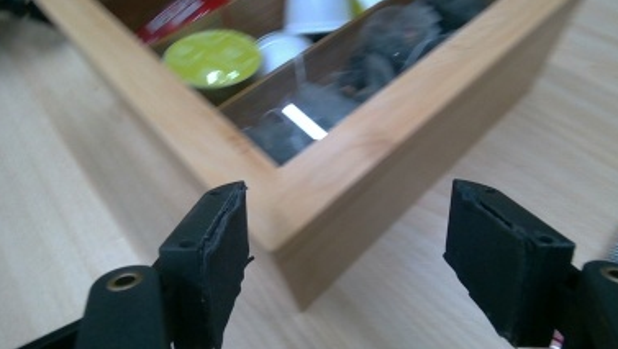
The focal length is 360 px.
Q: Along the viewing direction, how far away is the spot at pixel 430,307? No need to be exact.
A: 0.18 meters
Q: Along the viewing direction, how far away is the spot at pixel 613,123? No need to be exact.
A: 0.23 meters
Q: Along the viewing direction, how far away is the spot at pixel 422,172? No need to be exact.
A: 0.18 meters
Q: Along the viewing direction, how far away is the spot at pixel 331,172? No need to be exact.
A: 0.13 meters
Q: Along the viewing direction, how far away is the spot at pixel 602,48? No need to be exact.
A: 0.28 meters
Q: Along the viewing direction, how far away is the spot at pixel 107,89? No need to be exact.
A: 0.30 meters
